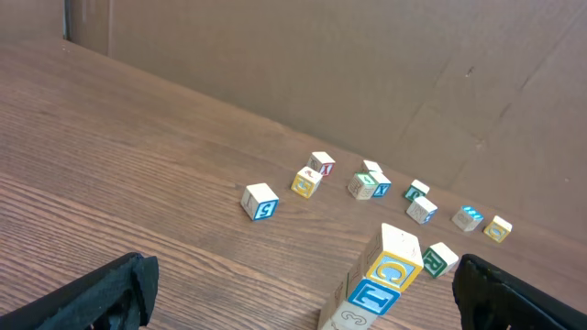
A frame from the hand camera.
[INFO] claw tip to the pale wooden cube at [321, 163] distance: 38.5 cm.
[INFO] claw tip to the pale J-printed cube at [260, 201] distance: 24.6 cm.
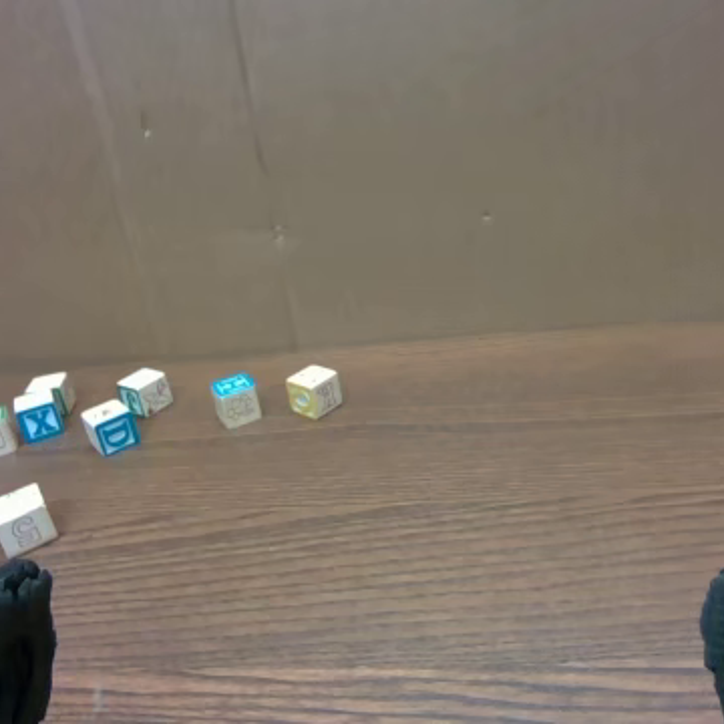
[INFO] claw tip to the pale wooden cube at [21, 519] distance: 38.7 cm.
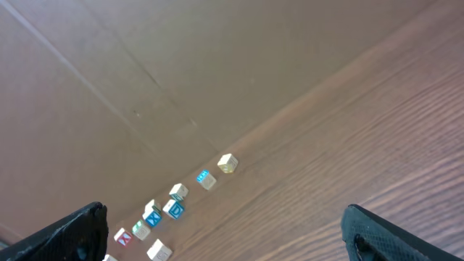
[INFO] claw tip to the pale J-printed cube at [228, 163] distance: 42.4 cm.
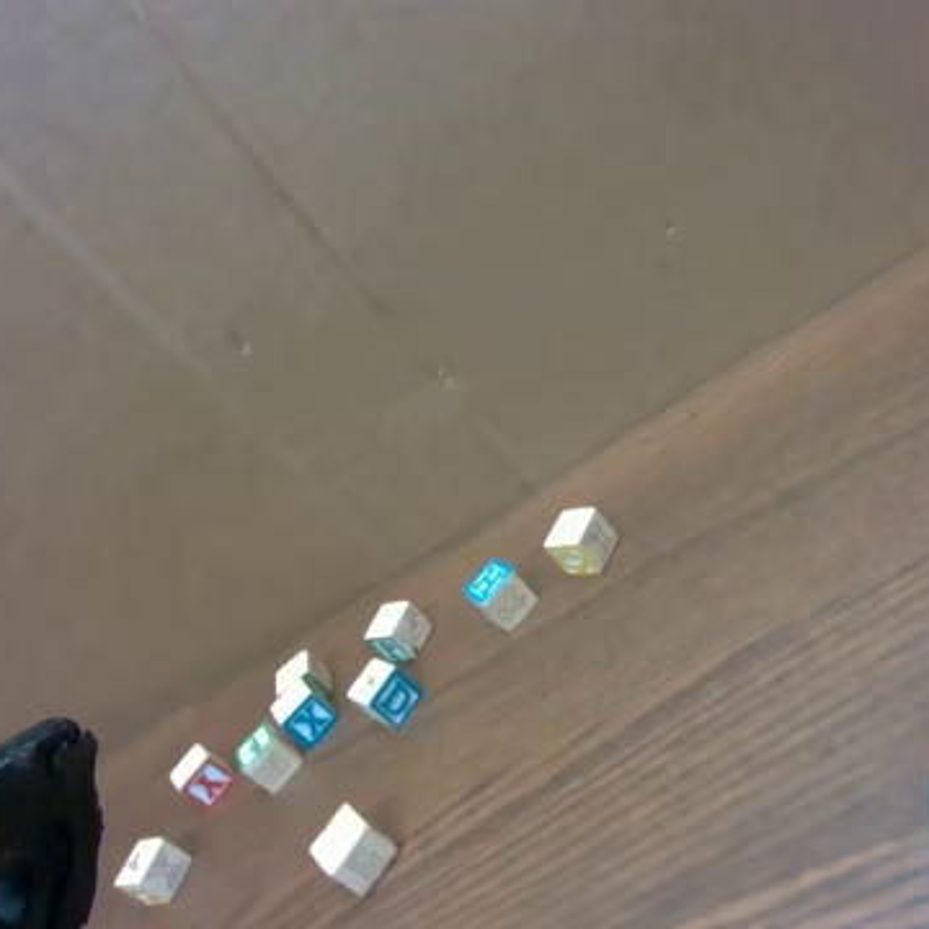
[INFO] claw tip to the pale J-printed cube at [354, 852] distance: 39.7 cm.
